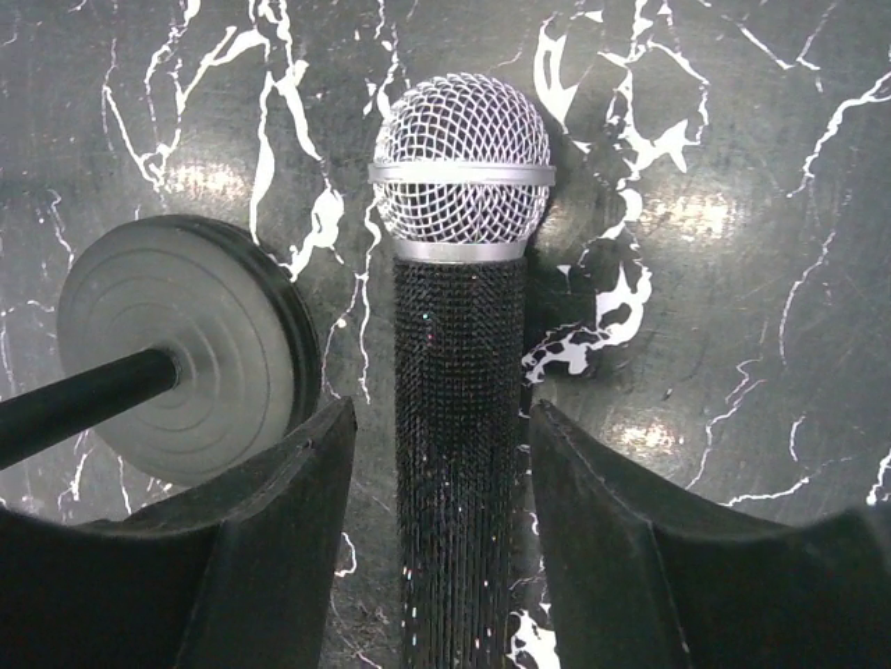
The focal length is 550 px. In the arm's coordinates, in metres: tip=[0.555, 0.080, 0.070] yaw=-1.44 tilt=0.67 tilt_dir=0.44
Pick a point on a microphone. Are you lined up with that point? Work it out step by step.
Microphone: pixel (460, 173)
Going straight down, the gripper lands at: (447, 403)
Error right in the image: about 0.005 m
Error up in the image: about 0.063 m
Image right, in the arm's axes = (cos(yaw), sin(yaw)) = (cos(-1.44), sin(-1.44)) = (0.130, -0.991)
Image up, in the arm's axes = (-sin(yaw), cos(yaw)) = (0.991, 0.130)
Move = error right * image right + error up * image up = 0.005 * (0.130, -0.991) + 0.063 * (0.991, 0.130) = (0.063, 0.003) m
New position = tip + move = (0.555, 0.080) + (0.063, 0.003) = (0.618, 0.083) m
Length of the move = sqrt(0.063^2 + 0.003^2) = 0.063 m
Lined up (within 0.02 m)? 0.063 >= 0.02, so no
